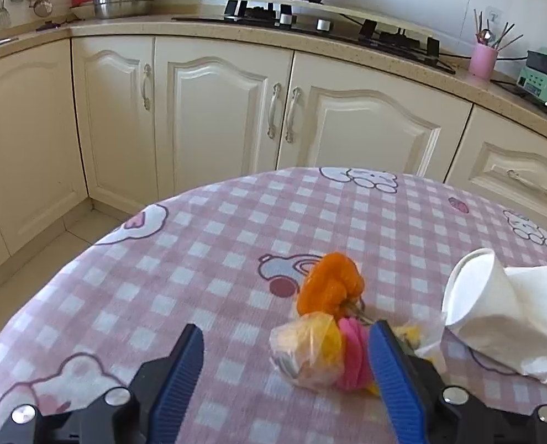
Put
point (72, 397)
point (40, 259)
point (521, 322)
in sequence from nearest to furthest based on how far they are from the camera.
point (72, 397) < point (521, 322) < point (40, 259)

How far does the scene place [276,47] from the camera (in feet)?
2.328

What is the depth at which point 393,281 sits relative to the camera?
0.212 metres

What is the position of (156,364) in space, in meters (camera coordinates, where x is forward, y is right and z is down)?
(0.089, -0.034, 0.041)

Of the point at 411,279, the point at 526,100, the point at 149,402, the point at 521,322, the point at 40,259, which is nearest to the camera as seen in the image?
the point at 149,402

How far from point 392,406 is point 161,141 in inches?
40.63

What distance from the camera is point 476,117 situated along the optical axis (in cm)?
61.0

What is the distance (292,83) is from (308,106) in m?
0.069

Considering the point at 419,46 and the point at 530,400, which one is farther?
the point at 419,46

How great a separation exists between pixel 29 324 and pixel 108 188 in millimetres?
1207

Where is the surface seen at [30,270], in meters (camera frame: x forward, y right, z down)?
(1.034, -0.920, 0.167)

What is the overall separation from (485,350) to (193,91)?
884mm

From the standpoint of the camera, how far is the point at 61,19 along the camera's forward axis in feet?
4.010

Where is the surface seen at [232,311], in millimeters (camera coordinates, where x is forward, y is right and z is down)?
(180, -23, 49)

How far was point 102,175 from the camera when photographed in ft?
3.928

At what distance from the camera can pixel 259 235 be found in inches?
9.20

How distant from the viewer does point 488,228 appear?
282 mm

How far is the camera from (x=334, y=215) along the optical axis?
265mm

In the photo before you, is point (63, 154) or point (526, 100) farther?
point (63, 154)

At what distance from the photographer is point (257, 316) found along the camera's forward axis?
0.178m

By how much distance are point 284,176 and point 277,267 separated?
4.53 inches

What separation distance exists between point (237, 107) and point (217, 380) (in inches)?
30.83

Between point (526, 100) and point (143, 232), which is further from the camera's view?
point (526, 100)
